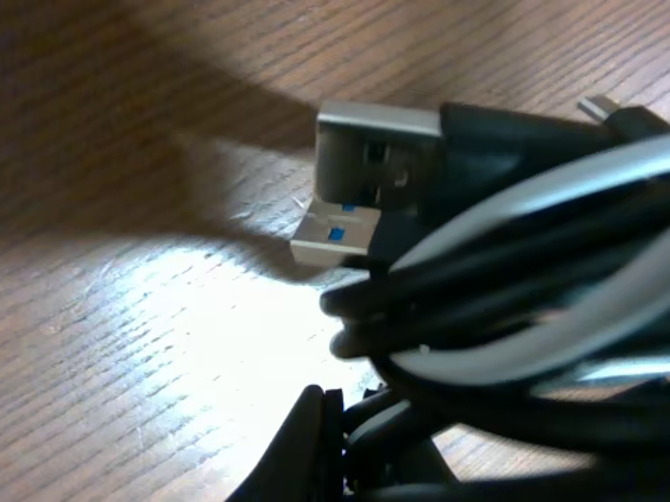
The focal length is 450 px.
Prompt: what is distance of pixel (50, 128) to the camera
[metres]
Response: Roughly 0.104 metres.

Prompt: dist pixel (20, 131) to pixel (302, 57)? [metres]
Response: ~0.069 metres

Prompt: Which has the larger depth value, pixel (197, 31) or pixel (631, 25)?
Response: Pixel (631, 25) is deeper.

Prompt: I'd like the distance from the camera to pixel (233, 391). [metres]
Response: 0.149 metres.

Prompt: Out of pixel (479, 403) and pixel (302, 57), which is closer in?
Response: Pixel (479, 403) is closer.

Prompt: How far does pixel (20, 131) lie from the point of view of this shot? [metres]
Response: Its depth is about 0.102 metres.

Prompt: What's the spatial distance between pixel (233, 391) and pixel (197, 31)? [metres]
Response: roughly 0.106 metres

